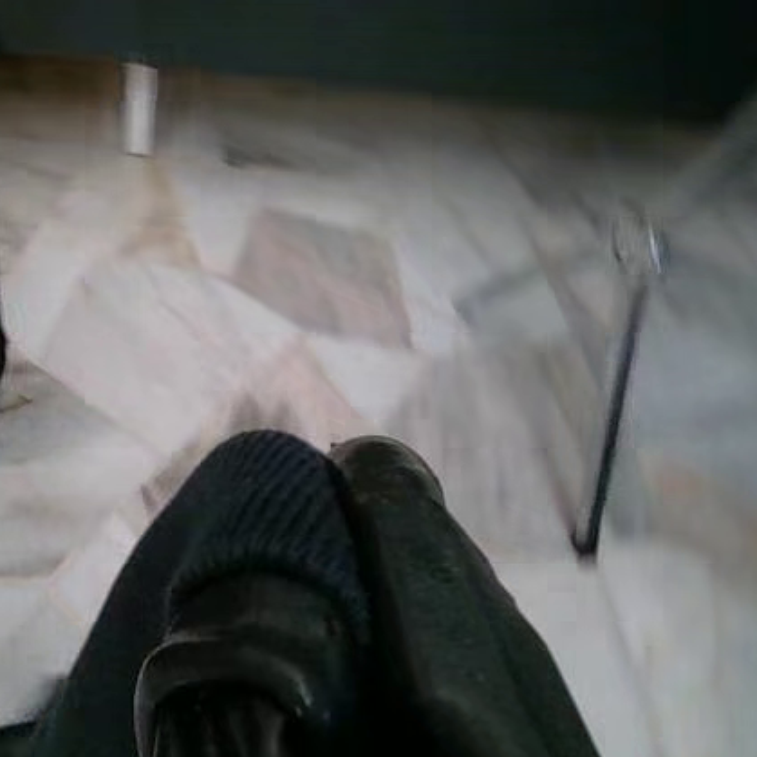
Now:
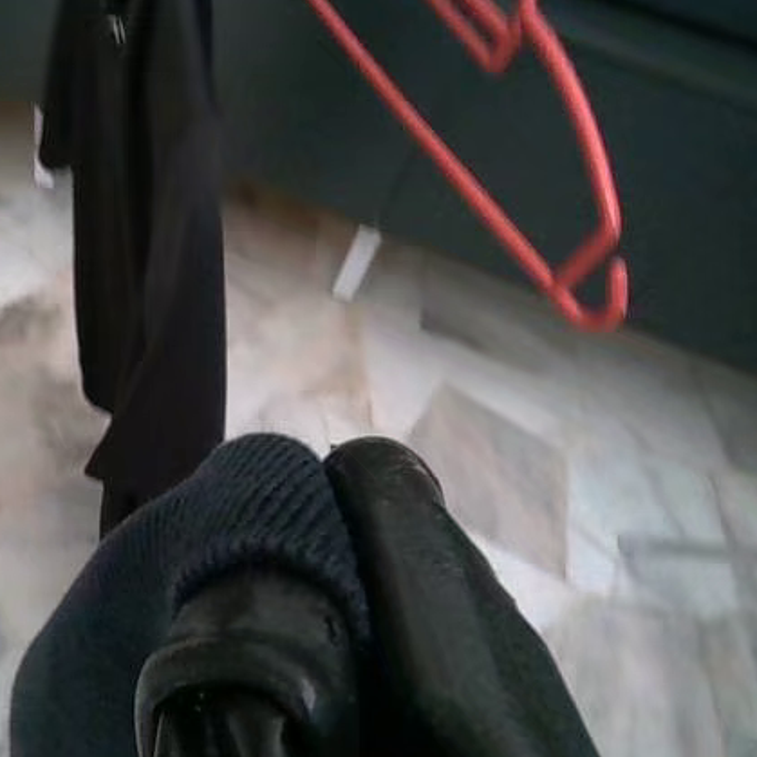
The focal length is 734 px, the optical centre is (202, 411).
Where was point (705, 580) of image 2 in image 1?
[536, 315]
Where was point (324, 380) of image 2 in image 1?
[140, 235]
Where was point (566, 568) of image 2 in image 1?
[410, 338]
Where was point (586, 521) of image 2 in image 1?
[420, 293]
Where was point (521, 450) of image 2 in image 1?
[346, 248]
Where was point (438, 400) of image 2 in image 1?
[259, 224]
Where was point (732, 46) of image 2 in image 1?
out of view
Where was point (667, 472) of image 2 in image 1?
[484, 230]
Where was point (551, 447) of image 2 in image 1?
[374, 237]
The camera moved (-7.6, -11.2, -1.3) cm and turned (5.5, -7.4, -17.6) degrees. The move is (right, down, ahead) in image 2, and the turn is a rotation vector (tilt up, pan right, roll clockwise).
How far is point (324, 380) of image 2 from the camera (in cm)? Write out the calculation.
Same point in image 1: (140, 235)
Lens distortion: small
Without the rotation = (140, 235) rotated by (-5.5, 7.4, 17.6) degrees = (278, 311)
Shift in y = 311 − 380 = -69 px
Pixels from centre = 311 − 411 = -100 px
Depth = (focal length × move down − pixels from centre × move ahead) ÷ shift = (734 × (-11.2) − (-100) × (-1.3)) ÷ (-69) = (-8220.8 − 130) ÷ (-69) = -8350.8 ÷ (-69) = 121.0 cm
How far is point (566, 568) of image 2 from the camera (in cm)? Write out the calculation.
Same point in image 1: (410, 338)
Lens distortion: small
Without the rotation = (410, 338) rotated by (-5.5, 7.4, 17.6) degrees = (518, 490)
Shift in y = 490 − 568 = -78 px
Pixels from centre = 490 − 411 = 79 px
Depth = (focal length × move down − pixels from centre × move ahead) ÷ shift = (734 × (-11.2) − 79 × (-1.3)) ÷ (-78) = (-8220.8 − (-102.7)) ÷ (-78) = -8118.1 ÷ (-78) = 104.1 cm
